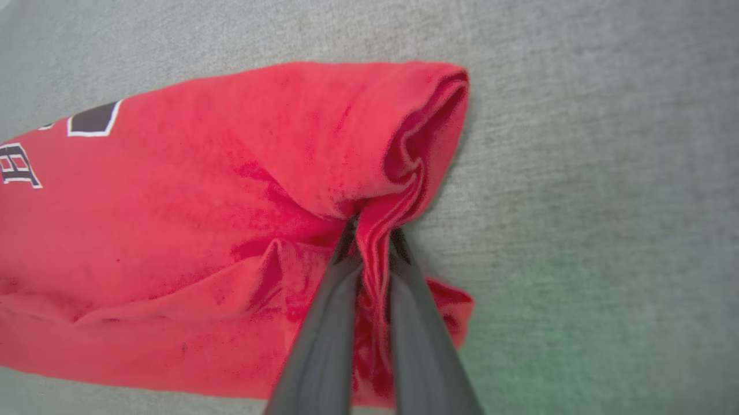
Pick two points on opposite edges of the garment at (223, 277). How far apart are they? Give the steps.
Actual span ≈ 12.8 cm
Edge pixels: (216, 394), (236, 74)
Span in pixels = √((236 − 216)² + (394 − 74)²) = 321 px
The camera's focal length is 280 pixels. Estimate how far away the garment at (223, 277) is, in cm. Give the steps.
Depth = focal length × actual span ÷ span in pixels = 280 × 12.8 ÷ 321 = 11.2 cm
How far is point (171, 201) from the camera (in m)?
0.11
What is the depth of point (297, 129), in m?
0.09
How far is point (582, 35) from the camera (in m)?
0.08
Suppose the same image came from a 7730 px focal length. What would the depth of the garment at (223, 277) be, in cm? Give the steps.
Depth = focal length × actual span ÷ span in pixels = 7730 × 12.8 ÷ 321 = 308.2 cm
